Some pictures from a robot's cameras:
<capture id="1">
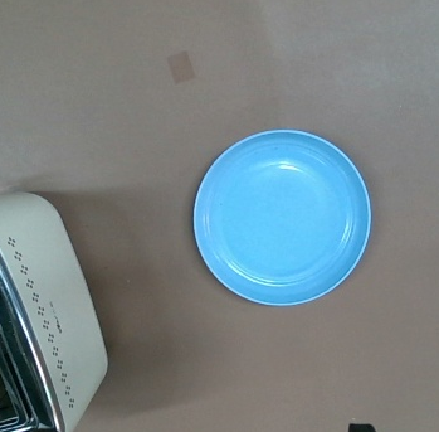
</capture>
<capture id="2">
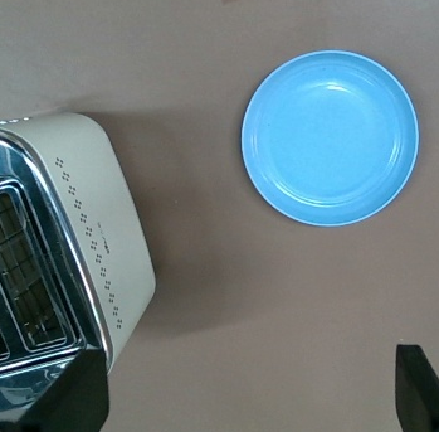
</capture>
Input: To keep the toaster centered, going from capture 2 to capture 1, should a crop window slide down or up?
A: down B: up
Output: A
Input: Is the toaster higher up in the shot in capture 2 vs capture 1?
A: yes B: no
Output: A
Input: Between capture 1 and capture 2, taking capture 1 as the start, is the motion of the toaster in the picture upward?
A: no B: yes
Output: B
